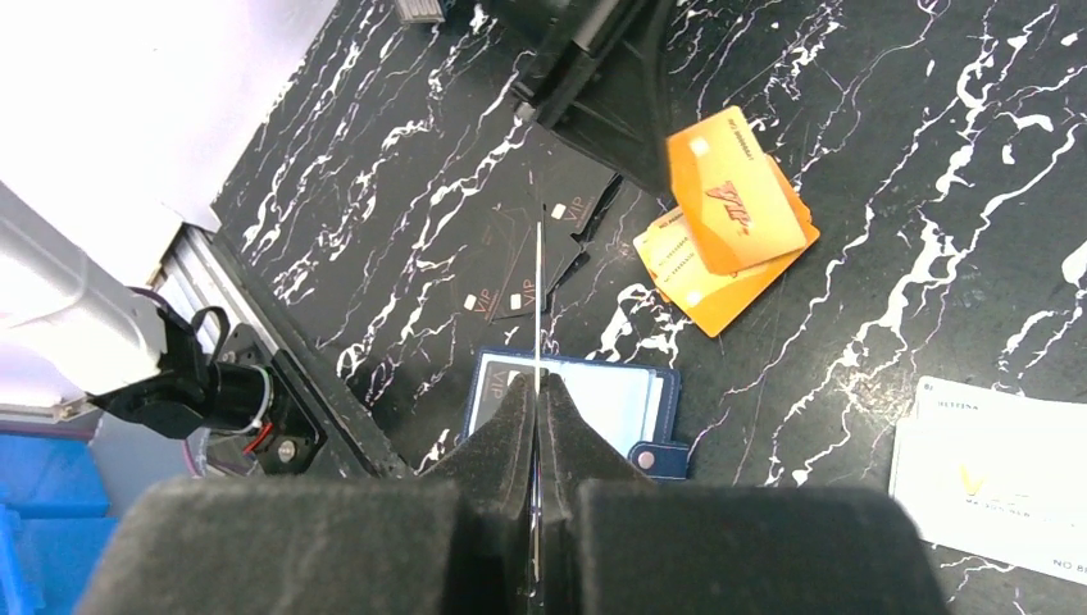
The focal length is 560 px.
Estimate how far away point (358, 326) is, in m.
0.504
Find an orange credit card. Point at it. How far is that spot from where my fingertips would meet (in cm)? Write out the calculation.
Where the fingertips would meet: pixel (537, 384), depth: about 14.9 cm
Orange credit card: pixel (737, 212), depth: about 31.5 cm
Ahead = object depth - fingertip depth = 31.5 - 14.9 = 16.6 cm
Right of the fingertips: about 11.2 cm
Down from the fingertips: about -7.7 cm
Total distance = sqrt(ahead^2 + right^2 + down^2) = sqrt(16.6^2 + 11.2^2 + (-7.7)^2) = 21.5 cm
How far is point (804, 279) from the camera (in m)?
0.323
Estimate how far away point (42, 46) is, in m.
0.538
